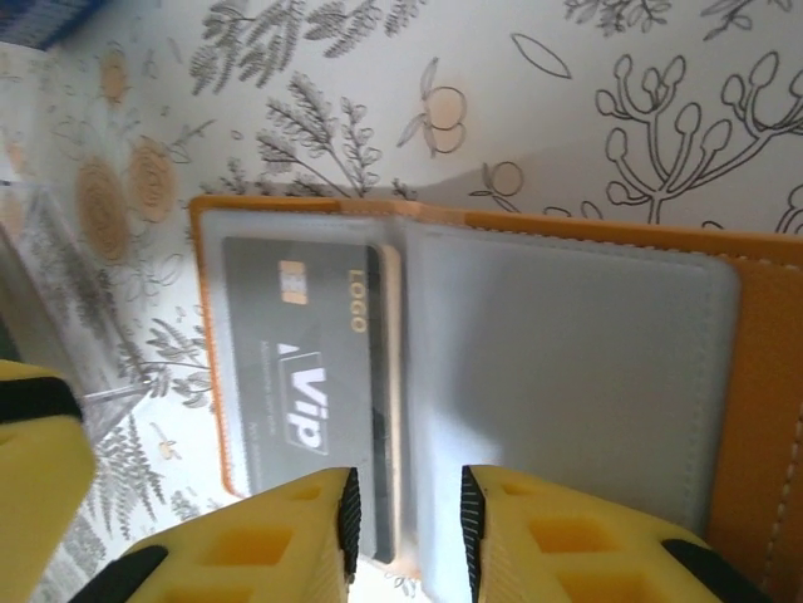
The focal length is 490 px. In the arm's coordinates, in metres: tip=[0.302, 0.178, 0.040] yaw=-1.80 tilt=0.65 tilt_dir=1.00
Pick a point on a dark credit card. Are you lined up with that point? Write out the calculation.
Dark credit card: at (305, 300)
Spot straight below the gripper: (481, 426)
Offset right in the image ≈ -0.041 m
Offset up in the image ≈ 0.029 m
Image right, in the arm's axes = (cos(yaw), sin(yaw)) = (cos(-1.80), sin(-1.80)) = (-0.227, -0.974)
Image up, in the arm's axes = (-sin(yaw), cos(yaw)) = (0.974, -0.227)
Move = offset right · image right + offset up · image up = -0.041 · (-0.227, -0.974) + 0.029 · (0.974, -0.227) = (0.038, 0.033) m
Goal = tip + move = (0.302, 0.178) + (0.038, 0.033) = (0.340, 0.211) m
Distance to move = √(0.038² + 0.033²) = 0.050 m
Lined up (within 0.02 m)? 0.050 ≥ 0.02, so no
